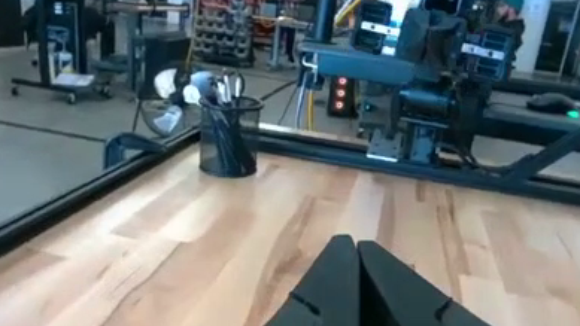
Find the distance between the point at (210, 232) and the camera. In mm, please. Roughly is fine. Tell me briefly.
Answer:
Roughly 410 millimeters from the viewpoint.
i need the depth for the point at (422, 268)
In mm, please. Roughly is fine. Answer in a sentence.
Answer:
It's about 380 millimeters away.
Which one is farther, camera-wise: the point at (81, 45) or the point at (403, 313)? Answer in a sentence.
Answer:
The point at (81, 45) is further away.
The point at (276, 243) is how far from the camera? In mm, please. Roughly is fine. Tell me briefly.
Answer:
Somewhere near 401 millimeters.
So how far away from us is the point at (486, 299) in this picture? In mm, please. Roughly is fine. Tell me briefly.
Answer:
347 millimeters from the camera.
